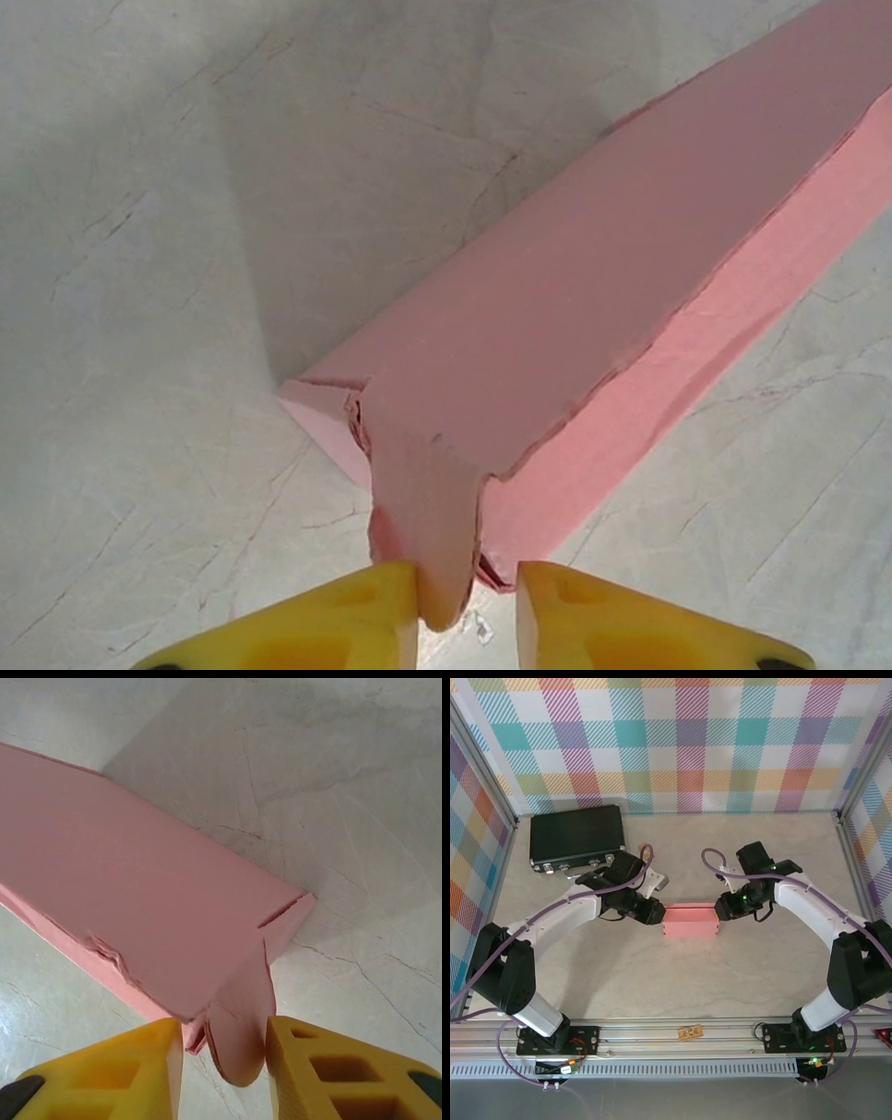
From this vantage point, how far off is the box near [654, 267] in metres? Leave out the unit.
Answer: 0.089
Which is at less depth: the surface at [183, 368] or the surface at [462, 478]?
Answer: surface at [462, 478]
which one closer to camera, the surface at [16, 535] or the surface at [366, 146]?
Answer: surface at [16, 535]
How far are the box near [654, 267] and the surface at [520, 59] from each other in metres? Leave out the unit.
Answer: 0.166
